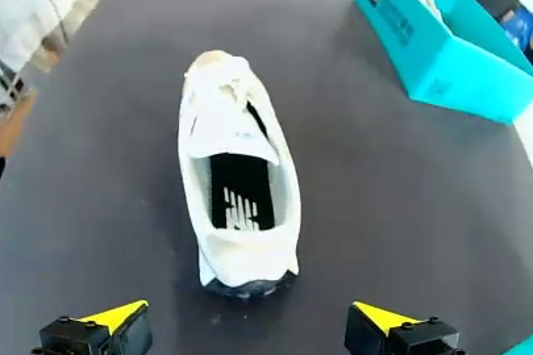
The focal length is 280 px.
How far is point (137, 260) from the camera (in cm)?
26.7
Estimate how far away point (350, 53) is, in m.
0.41
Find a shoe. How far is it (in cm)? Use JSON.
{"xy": [238, 172], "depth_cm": 25.6}
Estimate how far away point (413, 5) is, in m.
0.30
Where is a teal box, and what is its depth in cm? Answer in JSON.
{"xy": [461, 63], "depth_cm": 27.6}
